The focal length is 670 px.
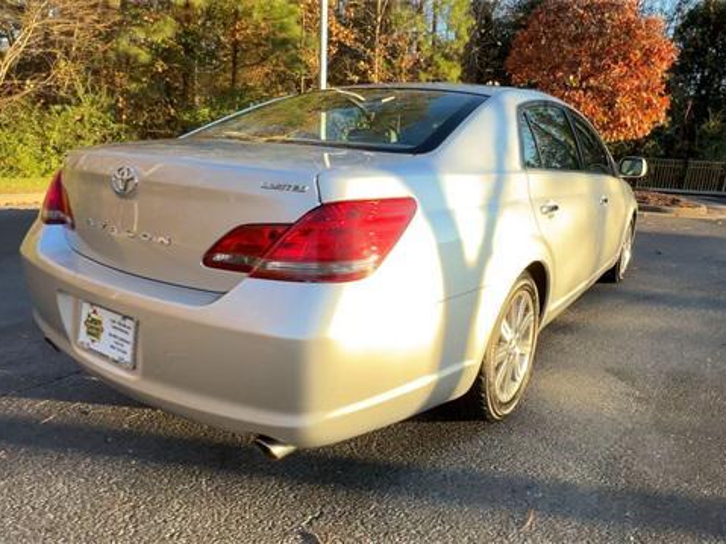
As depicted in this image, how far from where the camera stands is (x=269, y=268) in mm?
2067

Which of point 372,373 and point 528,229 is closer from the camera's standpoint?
point 372,373

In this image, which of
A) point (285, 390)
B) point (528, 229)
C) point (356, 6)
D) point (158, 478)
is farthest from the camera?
point (356, 6)

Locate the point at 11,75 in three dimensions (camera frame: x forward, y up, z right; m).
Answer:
(15.37, 4.60, -8.20)

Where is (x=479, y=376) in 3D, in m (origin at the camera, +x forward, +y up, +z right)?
(2.82, -0.43, 0.48)

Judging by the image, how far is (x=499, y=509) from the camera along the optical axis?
2.44 metres

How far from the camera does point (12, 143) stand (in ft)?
47.5

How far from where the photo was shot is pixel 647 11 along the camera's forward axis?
2262 centimetres

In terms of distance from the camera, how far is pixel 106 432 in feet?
9.23

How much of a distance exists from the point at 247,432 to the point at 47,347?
2127 mm

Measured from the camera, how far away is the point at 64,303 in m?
2.54

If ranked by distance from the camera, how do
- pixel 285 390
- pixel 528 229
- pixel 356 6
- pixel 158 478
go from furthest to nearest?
1. pixel 356 6
2. pixel 528 229
3. pixel 158 478
4. pixel 285 390

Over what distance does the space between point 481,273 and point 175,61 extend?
1793 centimetres

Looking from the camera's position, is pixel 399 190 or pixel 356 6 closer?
pixel 399 190

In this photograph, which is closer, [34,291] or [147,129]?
[34,291]

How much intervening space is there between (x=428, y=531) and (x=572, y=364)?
1.97 metres

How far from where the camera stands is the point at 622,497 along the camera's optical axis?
8.41ft

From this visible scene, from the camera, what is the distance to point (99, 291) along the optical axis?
7.74 ft

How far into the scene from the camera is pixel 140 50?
16.6 m

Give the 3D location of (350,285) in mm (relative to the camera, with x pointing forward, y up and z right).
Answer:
(2063, -42, -38)

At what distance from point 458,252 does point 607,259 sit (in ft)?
9.33

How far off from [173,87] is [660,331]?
17087mm

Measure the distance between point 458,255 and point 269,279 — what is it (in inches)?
29.0
